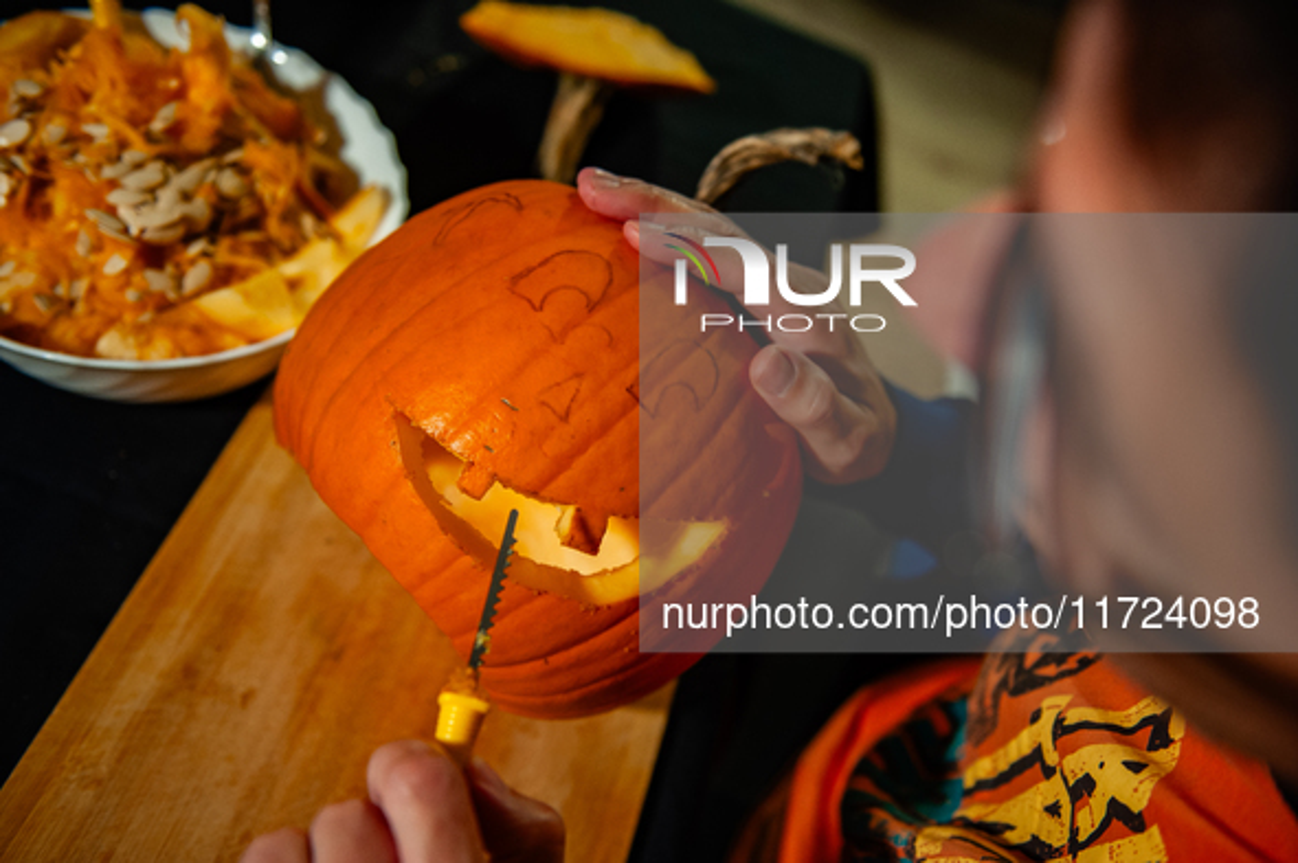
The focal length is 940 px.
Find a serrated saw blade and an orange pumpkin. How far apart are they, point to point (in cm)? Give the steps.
Serrated saw blade: pixel (493, 596), depth ≈ 39.5 cm
Orange pumpkin: pixel (534, 435), depth ≈ 40.6 cm
Gap across the image ≈ 6.9 cm
Depth gap = 40.6 - 39.5 = 1.1 cm
Straight-line distance = √(gap across the image² + depth gap²) = √(6.9² + 1.1²) = 7.0 cm
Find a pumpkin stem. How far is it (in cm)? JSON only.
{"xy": [774, 154], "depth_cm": 48.9}
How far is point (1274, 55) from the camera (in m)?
0.214
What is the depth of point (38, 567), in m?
0.500
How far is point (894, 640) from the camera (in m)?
0.702
